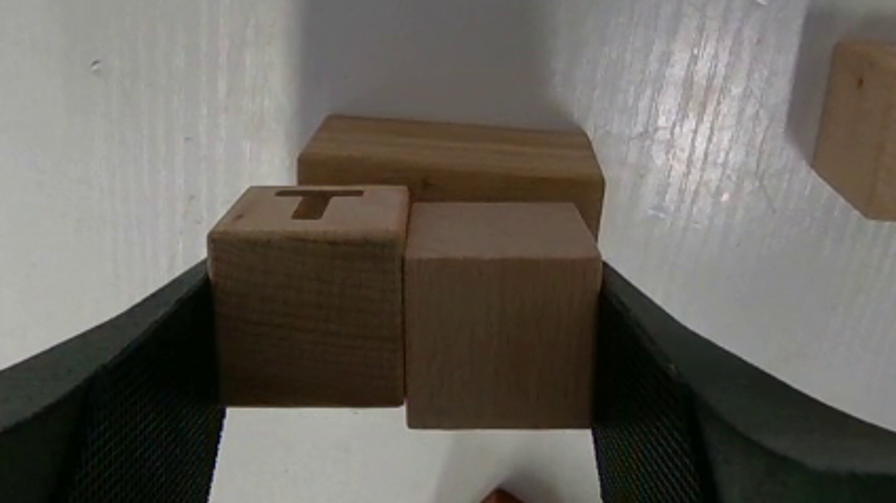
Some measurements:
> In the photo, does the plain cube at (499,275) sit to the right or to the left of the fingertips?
Right.
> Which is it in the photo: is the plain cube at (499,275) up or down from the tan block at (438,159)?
Down.
